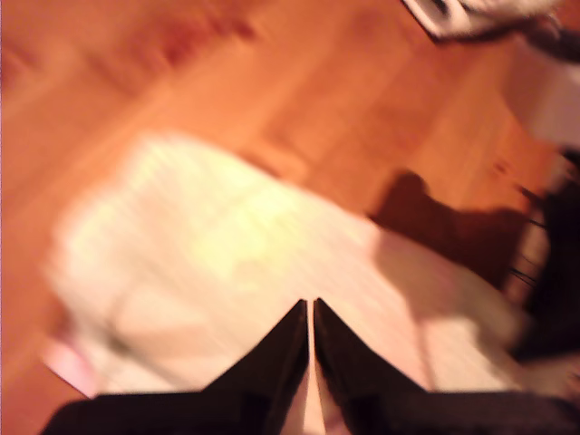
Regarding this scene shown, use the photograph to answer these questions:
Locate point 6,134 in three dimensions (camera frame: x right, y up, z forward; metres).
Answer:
(-0.142, 0.044, 0.199)

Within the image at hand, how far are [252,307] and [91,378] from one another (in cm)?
7.3

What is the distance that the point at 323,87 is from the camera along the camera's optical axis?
0.878ft

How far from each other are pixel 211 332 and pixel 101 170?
9.7 centimetres

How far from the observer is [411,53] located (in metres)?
0.304

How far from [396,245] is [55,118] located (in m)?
0.193

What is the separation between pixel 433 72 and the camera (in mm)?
302

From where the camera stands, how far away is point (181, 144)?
22.3 centimetres

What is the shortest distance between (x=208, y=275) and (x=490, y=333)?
0.157 meters

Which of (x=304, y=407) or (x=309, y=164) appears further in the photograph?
(x=309, y=164)

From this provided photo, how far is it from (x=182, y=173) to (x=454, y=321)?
16.7 cm

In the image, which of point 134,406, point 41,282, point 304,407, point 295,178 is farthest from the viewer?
point 295,178

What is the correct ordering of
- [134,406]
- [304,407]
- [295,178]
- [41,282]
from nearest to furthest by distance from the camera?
[134,406]
[304,407]
[41,282]
[295,178]

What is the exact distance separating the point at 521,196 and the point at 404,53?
13.1 cm

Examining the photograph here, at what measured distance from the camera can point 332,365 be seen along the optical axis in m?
0.092

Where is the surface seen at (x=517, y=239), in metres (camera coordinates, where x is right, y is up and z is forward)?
(0.137, -0.009, 0.260)

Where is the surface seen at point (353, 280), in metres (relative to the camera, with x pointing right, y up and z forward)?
(0.029, -0.029, 0.219)

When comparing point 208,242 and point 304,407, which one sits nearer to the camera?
point 304,407

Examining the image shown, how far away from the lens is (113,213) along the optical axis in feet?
0.653

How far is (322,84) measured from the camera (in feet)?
0.880

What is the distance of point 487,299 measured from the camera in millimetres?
237

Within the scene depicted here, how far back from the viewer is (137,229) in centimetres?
19.9

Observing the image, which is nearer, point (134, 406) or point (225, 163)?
point (134, 406)
